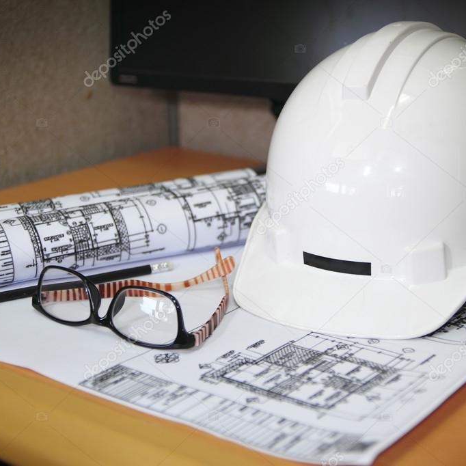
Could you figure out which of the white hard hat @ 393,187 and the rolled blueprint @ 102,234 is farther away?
The rolled blueprint, it's more distant.
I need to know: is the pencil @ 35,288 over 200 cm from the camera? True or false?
false
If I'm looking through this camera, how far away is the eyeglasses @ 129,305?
I'd estimate 82.6 cm.
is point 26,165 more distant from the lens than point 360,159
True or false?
true
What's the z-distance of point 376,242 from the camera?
Close to 77.4 cm.
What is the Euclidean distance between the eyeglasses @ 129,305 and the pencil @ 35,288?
They're about 8.0 cm apart.
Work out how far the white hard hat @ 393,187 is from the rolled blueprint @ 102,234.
Estimated: 26.3 cm.
